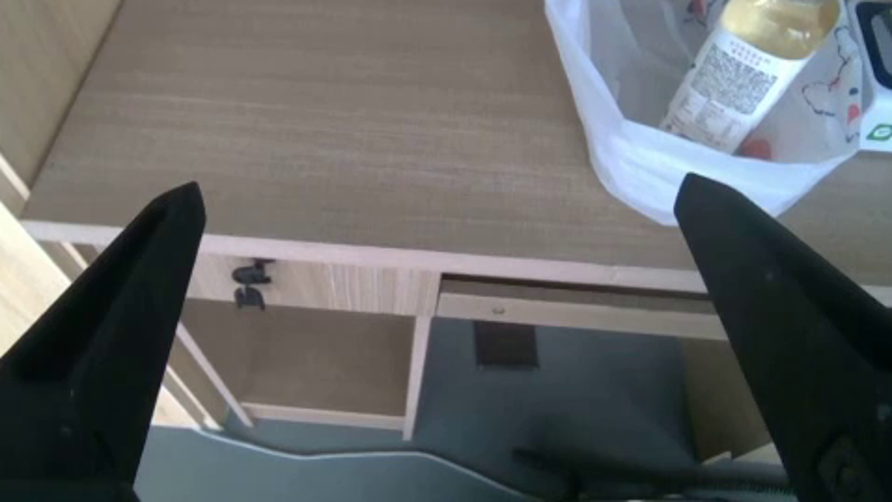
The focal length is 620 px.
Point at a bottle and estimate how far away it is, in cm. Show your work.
Pixel: (780, 12)
Edge pixels: (724, 9), (799, 68)
Size in pixels = √((799 - 724)² + (68 - 9)²) = 95 px
Physical size ≈ 5.7 cm
Depth = focal length · physical size / size in pixels = 620 · 5.7 / 95 = 37.2 cm
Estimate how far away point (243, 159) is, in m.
0.47
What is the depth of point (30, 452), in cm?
7.4
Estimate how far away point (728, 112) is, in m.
0.42
